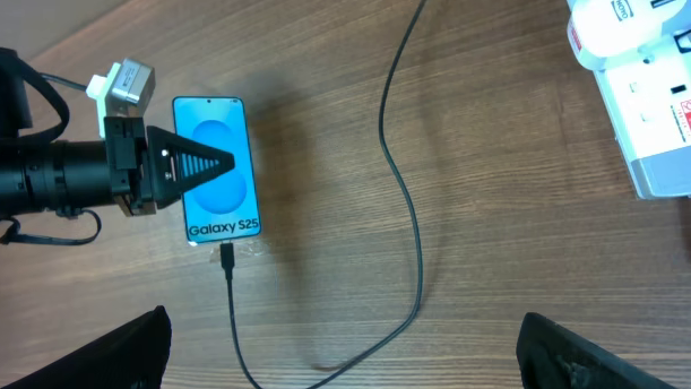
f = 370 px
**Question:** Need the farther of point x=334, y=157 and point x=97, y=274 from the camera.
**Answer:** Point x=97, y=274

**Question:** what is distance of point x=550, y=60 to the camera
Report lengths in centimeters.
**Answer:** 30.6 cm

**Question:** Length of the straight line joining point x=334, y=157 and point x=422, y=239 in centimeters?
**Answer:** 12.1 cm

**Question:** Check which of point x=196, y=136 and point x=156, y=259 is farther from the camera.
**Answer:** Point x=156, y=259

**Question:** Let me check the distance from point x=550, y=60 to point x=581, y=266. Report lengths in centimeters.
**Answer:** 17.1 cm

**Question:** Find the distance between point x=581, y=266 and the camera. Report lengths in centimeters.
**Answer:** 28.7 cm

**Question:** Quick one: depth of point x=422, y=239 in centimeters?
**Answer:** 33.7 cm

